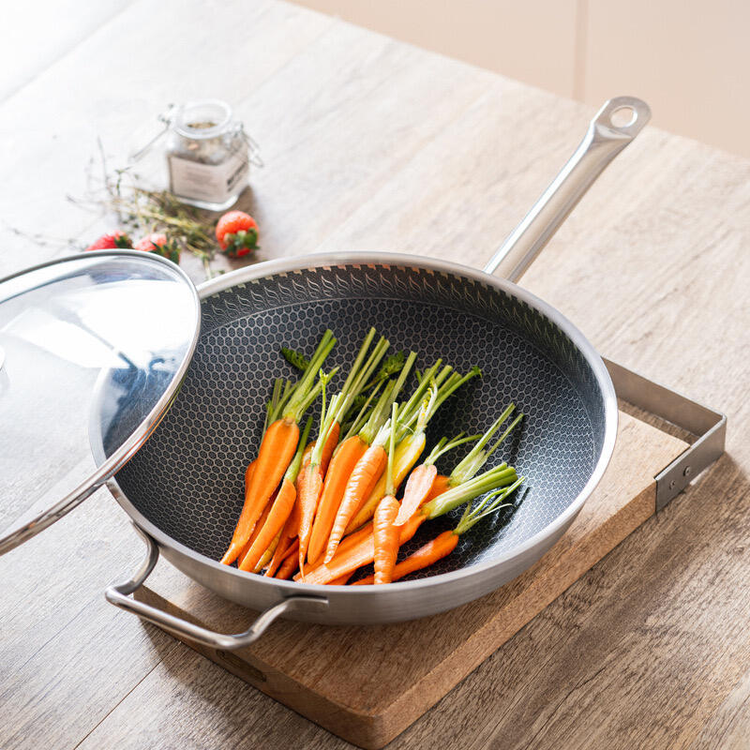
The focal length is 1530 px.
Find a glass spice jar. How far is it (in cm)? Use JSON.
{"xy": [207, 155], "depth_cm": 115.5}
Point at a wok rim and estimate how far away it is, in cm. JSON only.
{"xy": [441, 577], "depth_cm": 80.9}
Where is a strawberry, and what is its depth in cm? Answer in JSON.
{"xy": [237, 233], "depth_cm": 112.6}
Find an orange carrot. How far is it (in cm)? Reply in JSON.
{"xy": [277, 449], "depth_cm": 92.1}
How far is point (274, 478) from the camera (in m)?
0.909
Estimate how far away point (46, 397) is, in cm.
87.1
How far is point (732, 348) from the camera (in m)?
1.054
